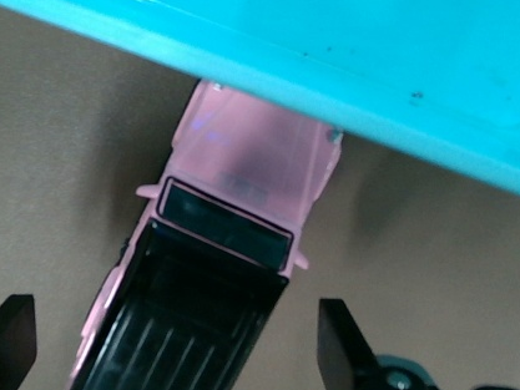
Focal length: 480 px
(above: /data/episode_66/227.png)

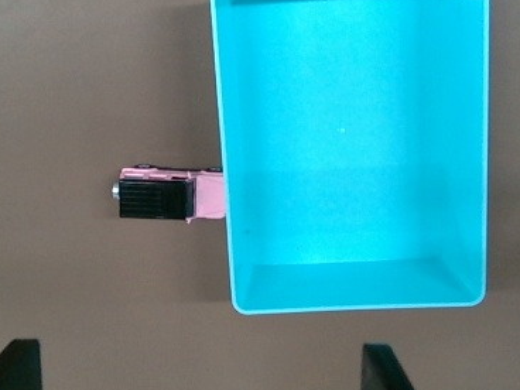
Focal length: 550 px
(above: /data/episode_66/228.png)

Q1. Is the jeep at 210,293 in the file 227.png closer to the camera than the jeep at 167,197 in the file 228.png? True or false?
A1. True.

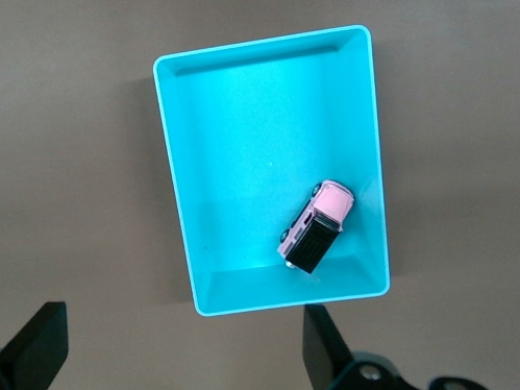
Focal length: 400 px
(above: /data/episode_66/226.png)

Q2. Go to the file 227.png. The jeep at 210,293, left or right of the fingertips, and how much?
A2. 0.4 in right.

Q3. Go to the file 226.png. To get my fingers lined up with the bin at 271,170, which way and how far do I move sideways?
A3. 3.7 in right.

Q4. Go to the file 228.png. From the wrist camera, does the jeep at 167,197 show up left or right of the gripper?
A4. Left.

